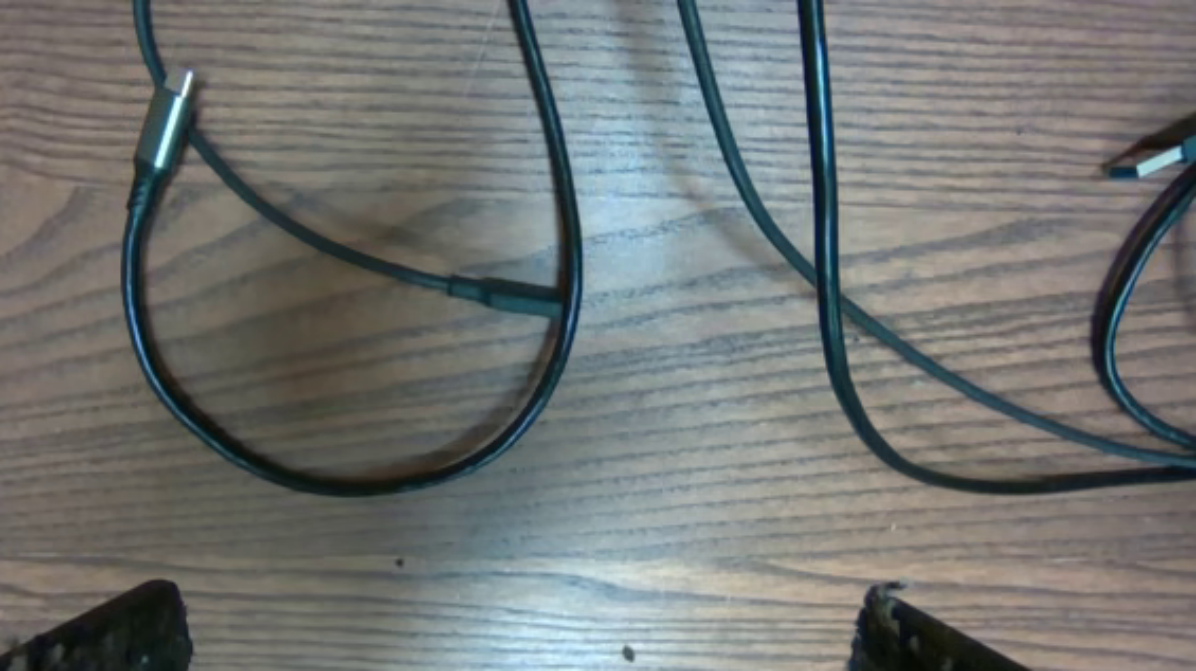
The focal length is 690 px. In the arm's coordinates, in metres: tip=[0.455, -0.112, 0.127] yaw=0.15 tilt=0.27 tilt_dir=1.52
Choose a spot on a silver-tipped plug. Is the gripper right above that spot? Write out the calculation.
Silver-tipped plug: at (172, 102)
Spot straight below the gripper: (504, 408)
Gap right in the image ~ -0.093 m
Gap up in the image ~ 0.090 m
Image right, in the arm's axes = (cos(yaw), sin(yaw)) = (cos(0.15), sin(0.15)) = (0.989, 0.149)
Image up, in the arm's axes = (-sin(yaw), cos(yaw)) = (-0.149, 0.989)
Move = gap right * image right + gap up * image up = -0.093 * (0.989, 0.149) + 0.090 * (-0.149, 0.989) = (-0.105, 0.075) m
Target = tip + move = (0.455, -0.112) + (-0.105, 0.075) = (0.350, -0.037) m
Length of the move = sqrt((-0.105)**2 + 0.075**2) = 0.129 m
Lined up (within 0.02 m)? 0.129 >= 0.02, so no
